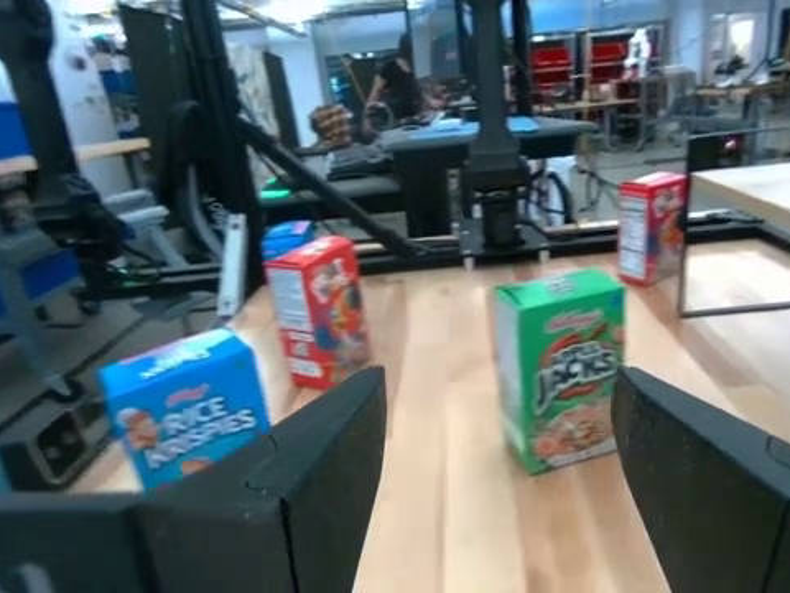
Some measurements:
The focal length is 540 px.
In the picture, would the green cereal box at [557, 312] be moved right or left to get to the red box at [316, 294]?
left
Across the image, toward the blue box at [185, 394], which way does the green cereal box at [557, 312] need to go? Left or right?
left
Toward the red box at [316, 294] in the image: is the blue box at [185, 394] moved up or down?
up
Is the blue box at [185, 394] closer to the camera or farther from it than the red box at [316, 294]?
closer
